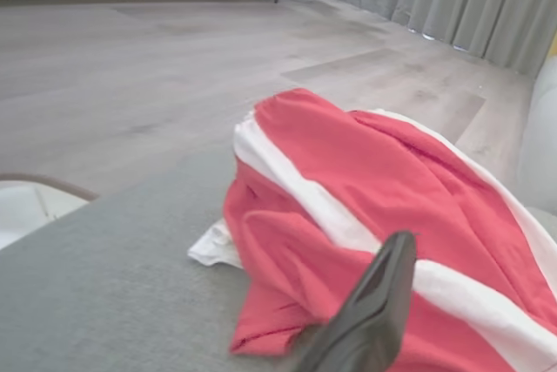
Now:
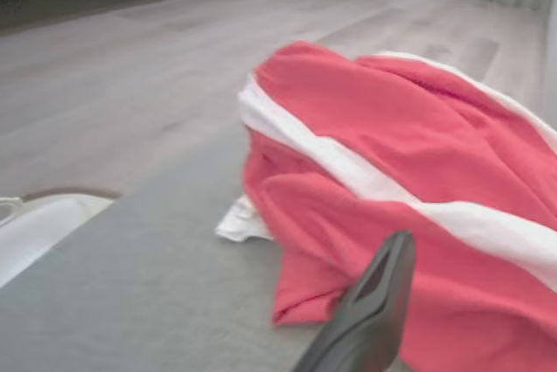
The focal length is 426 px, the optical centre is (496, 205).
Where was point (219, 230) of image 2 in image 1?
[191, 252]
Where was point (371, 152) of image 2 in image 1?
[352, 202]
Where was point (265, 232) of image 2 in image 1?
[236, 260]
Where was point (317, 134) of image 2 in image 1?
[304, 177]
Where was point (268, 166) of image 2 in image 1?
[251, 199]
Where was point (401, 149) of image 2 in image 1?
[381, 203]
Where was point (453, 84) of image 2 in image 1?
[436, 149]
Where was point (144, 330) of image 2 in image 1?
[102, 341]
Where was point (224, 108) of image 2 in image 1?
[204, 120]
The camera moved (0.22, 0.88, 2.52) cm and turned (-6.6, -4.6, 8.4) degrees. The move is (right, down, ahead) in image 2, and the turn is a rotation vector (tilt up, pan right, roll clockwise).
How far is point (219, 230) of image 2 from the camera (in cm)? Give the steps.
Same point in image 1: (191, 252)
Lens distortion: too large to triangulate
Estimated depth ≈ 25.0 cm
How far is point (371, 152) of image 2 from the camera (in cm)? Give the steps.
Same point in image 1: (352, 202)
Lens distortion: small
Corrected for the turn = (352, 202) rotated by (6.6, 4.6, -8.4) degrees = (386, 172)
Disparity in y = 172 − 152 = 20 px
Pixels from centre = 172 − 205 = -33 px
Depth = (focal length × move down − pixels from centre × move ahead) / disparity = (426 × 0.88 − (-33) × 2.52) / 20 = (374.88 − (-83.16)) / 20 = 458.04 / 20 = 22.9 cm
